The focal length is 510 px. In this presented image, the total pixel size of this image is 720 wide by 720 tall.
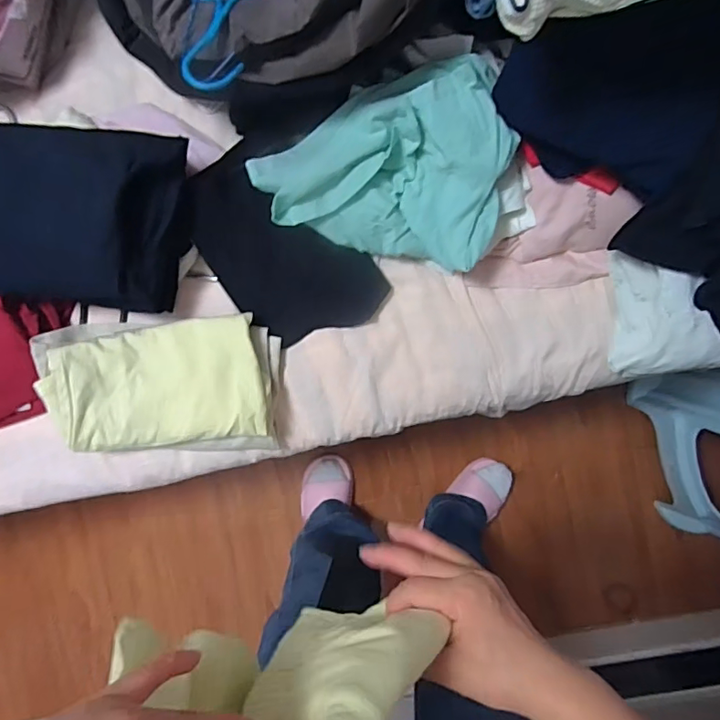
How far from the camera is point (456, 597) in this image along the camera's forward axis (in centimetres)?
32.4

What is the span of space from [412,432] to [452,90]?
0.75 m

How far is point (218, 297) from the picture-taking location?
67.0 cm

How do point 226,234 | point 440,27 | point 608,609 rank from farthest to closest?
point 608,609
point 226,234
point 440,27

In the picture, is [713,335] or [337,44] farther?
[713,335]

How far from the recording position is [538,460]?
113.2 centimetres

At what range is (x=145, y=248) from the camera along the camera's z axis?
1.870ft

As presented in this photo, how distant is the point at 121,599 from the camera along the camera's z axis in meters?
1.19

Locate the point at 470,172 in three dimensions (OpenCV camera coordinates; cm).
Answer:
(11.6, -20.0, 54.9)

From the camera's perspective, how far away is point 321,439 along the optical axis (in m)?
0.68

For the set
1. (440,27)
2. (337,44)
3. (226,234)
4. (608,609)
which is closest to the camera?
(337,44)

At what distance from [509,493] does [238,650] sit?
871mm

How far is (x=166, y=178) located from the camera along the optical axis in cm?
56.1

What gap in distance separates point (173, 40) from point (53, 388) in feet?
1.36

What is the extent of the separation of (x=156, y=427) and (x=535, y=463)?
82.7 cm

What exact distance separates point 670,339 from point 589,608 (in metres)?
0.81

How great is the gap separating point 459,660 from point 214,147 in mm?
606

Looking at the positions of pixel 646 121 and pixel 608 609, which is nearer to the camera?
pixel 646 121

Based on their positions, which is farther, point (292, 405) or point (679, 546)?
point (679, 546)

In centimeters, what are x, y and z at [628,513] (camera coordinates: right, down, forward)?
(59.7, 34.2, 116.2)

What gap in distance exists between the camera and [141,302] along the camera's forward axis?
0.59 m

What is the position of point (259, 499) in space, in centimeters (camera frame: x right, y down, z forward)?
(-22.7, 31.4, 114.5)

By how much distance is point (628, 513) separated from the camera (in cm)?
116.2
